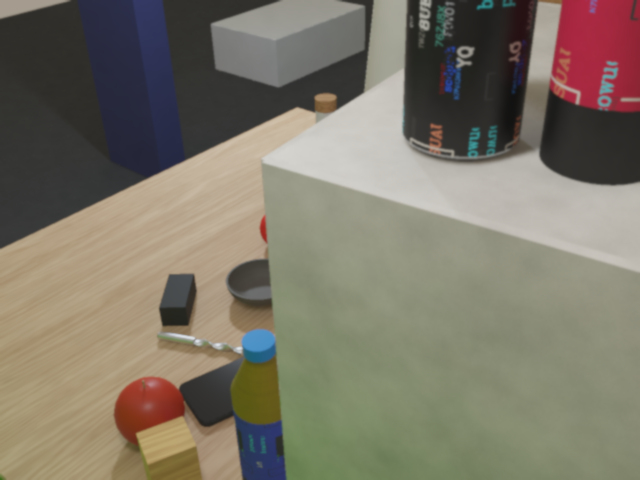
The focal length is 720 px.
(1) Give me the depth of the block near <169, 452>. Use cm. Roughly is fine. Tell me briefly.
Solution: Looks like 69 cm.
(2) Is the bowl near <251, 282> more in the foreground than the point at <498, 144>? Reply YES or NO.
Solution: NO
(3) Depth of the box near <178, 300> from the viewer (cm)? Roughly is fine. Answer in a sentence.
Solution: The box near <178, 300> sits about 95 cm away.
